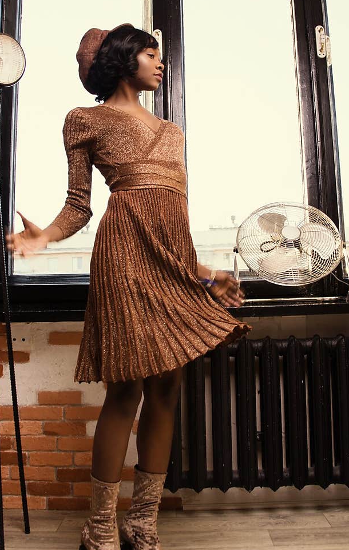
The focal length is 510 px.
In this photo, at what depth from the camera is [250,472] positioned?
1913mm

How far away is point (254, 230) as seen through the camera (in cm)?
181

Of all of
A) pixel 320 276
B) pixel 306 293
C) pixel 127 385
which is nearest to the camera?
pixel 127 385

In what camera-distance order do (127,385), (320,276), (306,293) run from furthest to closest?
(306,293)
(320,276)
(127,385)

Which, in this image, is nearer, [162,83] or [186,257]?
[186,257]

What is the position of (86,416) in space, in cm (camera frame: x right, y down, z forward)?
(-34, 55, 204)

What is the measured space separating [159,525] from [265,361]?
692mm

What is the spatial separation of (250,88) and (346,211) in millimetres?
700

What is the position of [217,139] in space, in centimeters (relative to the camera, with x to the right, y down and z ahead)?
(19, -61, 225)

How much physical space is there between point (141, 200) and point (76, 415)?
100cm

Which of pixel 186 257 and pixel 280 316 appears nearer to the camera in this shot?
pixel 186 257

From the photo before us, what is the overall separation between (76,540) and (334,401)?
103 centimetres

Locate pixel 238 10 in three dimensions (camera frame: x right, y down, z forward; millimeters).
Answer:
(295, -1226, 2298)

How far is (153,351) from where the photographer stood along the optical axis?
4.46 ft

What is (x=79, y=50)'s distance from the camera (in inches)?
63.2

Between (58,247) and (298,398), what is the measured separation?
1.16 meters

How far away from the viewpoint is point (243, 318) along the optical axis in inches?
83.9

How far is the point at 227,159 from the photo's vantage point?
2246 mm

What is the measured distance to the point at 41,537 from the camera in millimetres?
1784

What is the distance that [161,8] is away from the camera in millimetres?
2253

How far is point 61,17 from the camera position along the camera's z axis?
2290mm

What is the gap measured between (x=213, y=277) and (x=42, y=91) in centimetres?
134
